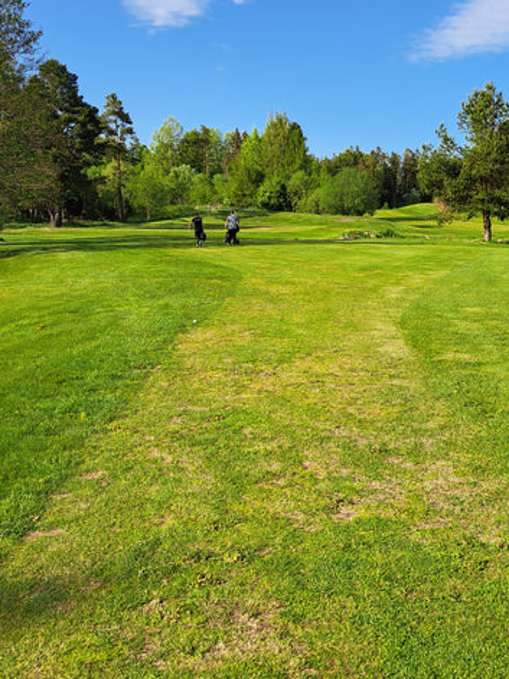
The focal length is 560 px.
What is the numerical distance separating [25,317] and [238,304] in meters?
5.43

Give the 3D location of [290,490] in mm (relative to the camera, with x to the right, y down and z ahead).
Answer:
(368, 1506, 5766)

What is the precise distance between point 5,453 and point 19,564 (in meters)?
2.42

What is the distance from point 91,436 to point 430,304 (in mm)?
9966

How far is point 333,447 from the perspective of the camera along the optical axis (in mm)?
6712

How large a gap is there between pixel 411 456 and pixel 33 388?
240 inches

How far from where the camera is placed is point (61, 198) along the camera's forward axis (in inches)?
2241

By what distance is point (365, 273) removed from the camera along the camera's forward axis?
2074 cm

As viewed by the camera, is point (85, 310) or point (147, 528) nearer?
point (147, 528)

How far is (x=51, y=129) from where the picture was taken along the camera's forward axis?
3949 cm

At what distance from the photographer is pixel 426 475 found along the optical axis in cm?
599

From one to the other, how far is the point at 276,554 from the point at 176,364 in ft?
19.1

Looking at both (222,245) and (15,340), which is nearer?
(15,340)

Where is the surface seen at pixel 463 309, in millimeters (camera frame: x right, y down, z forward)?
(5224, -767, 13861)

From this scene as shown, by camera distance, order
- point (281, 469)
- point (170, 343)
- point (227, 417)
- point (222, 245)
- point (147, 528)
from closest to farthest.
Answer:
point (147, 528)
point (281, 469)
point (227, 417)
point (170, 343)
point (222, 245)

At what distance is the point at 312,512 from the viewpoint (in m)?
5.37

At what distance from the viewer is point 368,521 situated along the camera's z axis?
5.19 m

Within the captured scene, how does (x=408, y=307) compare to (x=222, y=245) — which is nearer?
(x=408, y=307)

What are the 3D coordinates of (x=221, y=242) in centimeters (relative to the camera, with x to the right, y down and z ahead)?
(-220, -651, 3754)

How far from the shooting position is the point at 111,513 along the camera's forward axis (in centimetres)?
557

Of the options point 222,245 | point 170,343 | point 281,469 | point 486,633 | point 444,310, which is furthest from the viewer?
point 222,245

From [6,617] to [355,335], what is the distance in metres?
8.72

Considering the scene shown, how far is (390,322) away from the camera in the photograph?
507 inches
